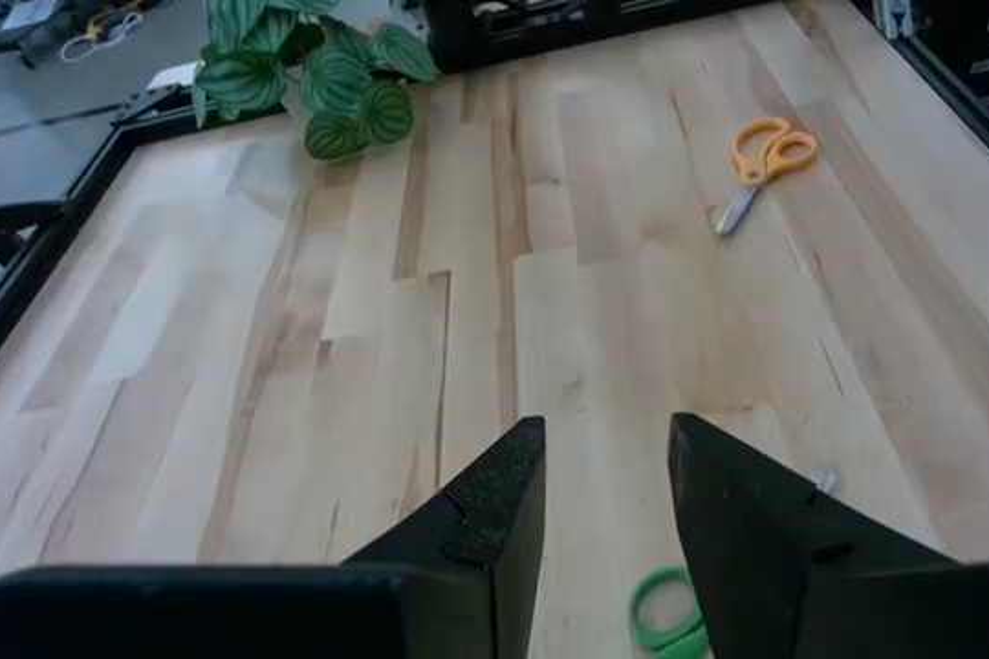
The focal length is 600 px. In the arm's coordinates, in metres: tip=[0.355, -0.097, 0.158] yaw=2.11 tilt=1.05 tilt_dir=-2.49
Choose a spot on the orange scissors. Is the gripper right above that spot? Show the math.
Orange scissors: at (773, 163)
Going straight down, the gripper lands at: (655, 647)
Gap right in the image: about 0.111 m
Gap up in the image: about 0.293 m
Image right, in the arm's axes = (cos(yaw), sin(yaw)) = (cos(2.11), sin(2.11)) = (-0.513, 0.858)
Image up, in the arm's axes = (-sin(yaw), cos(yaw)) = (-0.858, -0.513)
Move = gap right * image right + gap up * image up = 0.111 * (-0.513, 0.858) + 0.293 * (-0.858, -0.513) = (-0.308, -0.055) m
Target = tip + move = (0.355, -0.097) + (-0.308, -0.055) = (0.047, -0.152) m
Distance to move = sqrt((-0.308)^2 + (-0.055)^2) = 0.313 m
Lined up (within 0.02 m)? 0.313 >= 0.02, so no
